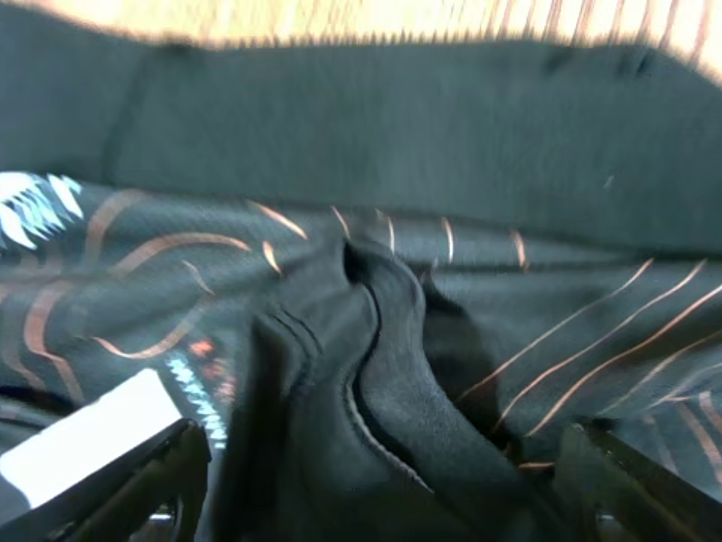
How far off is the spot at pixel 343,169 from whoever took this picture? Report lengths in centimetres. Around 10.7 centimetres.
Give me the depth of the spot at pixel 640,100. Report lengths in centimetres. Around 9.9 centimetres.
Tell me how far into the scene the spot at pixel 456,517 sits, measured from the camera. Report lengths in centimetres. Around 9.6 centimetres.
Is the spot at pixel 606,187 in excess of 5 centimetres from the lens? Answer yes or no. Yes.
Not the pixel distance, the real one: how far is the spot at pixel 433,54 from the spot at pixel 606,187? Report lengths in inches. Around 1.9 inches.
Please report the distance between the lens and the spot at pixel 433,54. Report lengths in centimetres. Around 10.8 centimetres.
